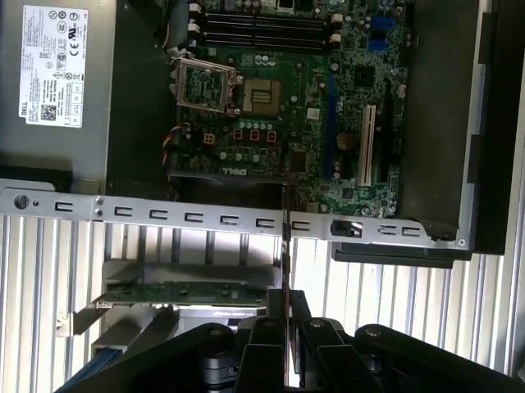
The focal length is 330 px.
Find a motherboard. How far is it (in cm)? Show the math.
Location: (289, 88)
Opposite edges: (171, 89), (404, 110)
Size in pixels = √((404 - 171)² + (110 - 89)²) = 234 px
Physical size ≈ 24.8 cm
Depth = focal length · physical size / size in pixels = 330 · 24.8 / 234 = 35.0 cm
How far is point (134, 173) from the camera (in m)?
0.260
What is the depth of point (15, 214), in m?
0.201
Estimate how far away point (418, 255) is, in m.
0.226
